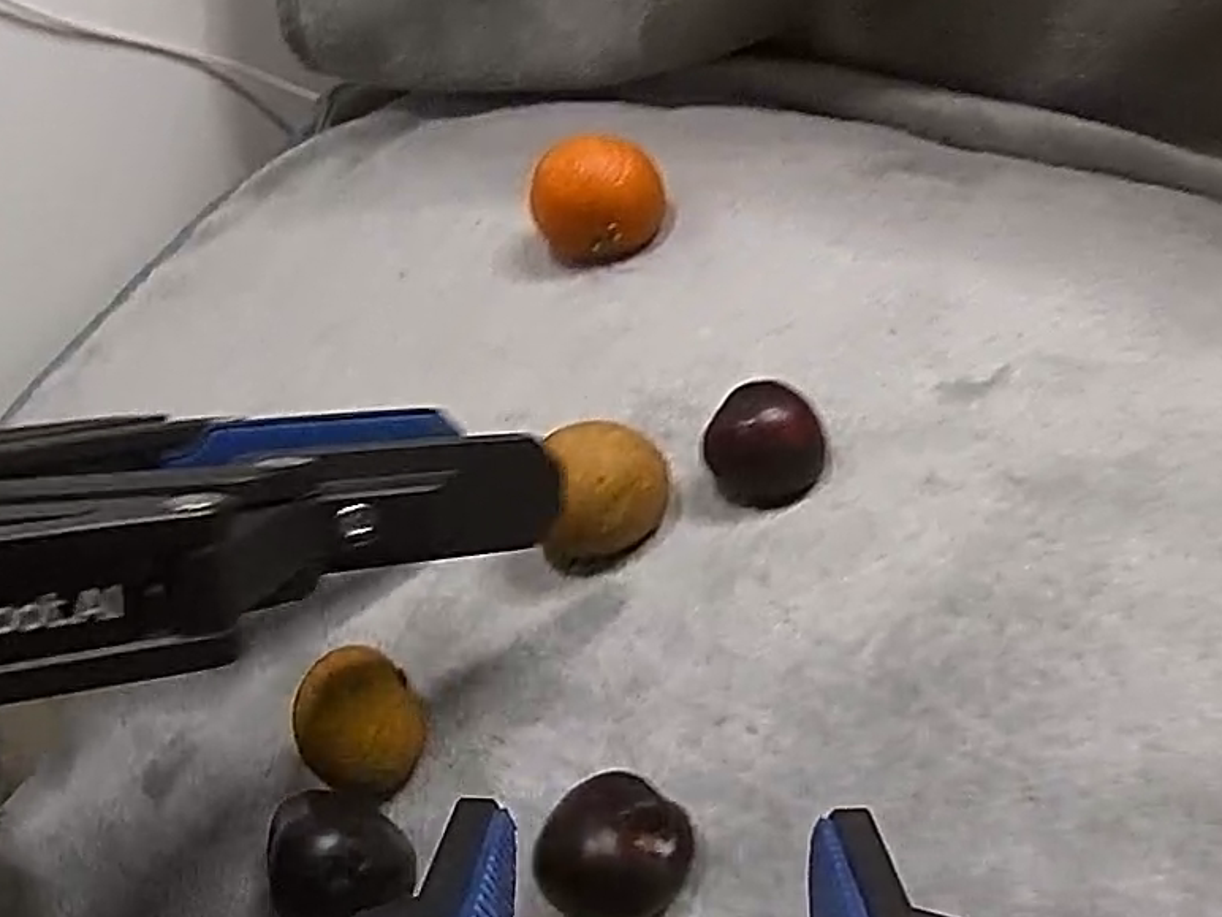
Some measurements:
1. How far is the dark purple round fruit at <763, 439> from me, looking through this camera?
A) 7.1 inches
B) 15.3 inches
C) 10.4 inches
A) 7.1 inches
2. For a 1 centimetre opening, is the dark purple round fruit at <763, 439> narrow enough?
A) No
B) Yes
A) No
